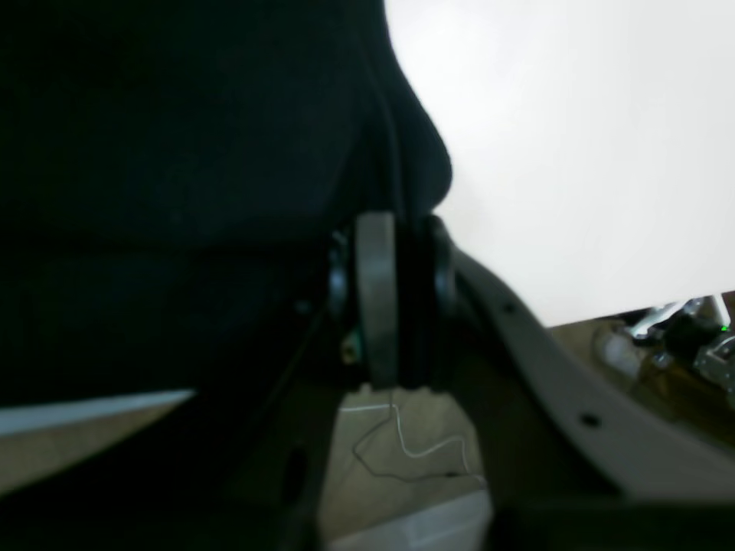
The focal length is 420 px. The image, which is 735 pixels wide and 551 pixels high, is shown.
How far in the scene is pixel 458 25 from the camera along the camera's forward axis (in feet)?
0.408

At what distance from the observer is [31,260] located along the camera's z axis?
11.4 centimetres

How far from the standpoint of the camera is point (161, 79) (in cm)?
11.0

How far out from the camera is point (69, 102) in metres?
0.106

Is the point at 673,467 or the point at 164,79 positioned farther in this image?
the point at 164,79

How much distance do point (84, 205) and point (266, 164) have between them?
0.151 feet

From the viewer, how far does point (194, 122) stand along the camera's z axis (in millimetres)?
115

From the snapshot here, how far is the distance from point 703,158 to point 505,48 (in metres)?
0.126

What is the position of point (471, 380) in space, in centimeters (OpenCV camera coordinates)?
(2.2, 2.2, 8.6)

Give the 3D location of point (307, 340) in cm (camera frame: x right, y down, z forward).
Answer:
(-1.1, 1.2, 7.8)

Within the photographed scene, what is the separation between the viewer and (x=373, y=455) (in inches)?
45.81

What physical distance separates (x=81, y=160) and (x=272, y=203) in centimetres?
4.6

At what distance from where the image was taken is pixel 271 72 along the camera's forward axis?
0.377 ft

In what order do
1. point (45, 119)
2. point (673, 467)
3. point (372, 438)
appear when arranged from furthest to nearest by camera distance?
point (372, 438)
point (45, 119)
point (673, 467)

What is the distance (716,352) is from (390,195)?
38.0 cm

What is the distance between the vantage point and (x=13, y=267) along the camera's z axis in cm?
11.3

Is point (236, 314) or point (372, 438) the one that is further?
point (372, 438)

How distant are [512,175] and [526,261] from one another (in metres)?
0.037

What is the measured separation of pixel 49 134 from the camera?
0.351ft

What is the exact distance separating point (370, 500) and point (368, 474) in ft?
0.327

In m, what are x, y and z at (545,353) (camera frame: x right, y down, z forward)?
(0.030, 0.013, 0.068)

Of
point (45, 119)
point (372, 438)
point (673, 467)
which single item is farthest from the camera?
point (372, 438)

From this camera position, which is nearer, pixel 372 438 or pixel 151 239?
pixel 151 239
